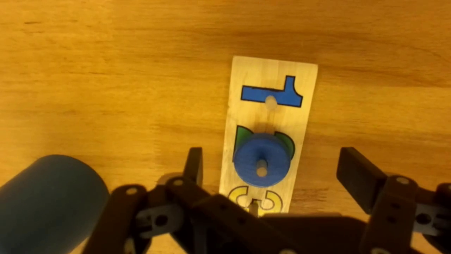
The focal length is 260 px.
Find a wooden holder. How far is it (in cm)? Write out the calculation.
Pixel: (299, 92)
Edges: (225, 132), (303, 141)
Apparent size = sqrt((303 - 225)^2 + (141 - 132)^2) = 79 px
True size: about 5.6 cm
Distance = focal length * true size / apparent size = 260 * 5.6 / 79 = 18.4 cm
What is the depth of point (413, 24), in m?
0.15
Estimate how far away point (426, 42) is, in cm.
15.7
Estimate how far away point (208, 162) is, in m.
0.20
